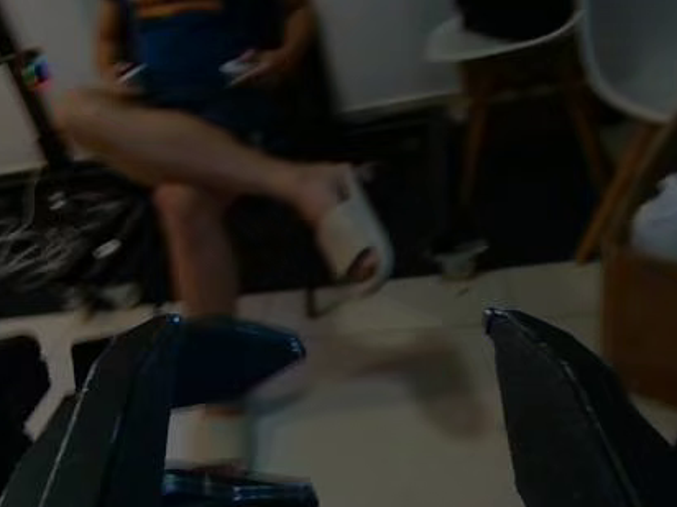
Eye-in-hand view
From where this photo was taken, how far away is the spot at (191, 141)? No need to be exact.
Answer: 1.03 m
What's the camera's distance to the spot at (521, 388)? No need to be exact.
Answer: 0.10 m
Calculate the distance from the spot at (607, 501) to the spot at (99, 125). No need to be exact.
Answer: 1.05 m
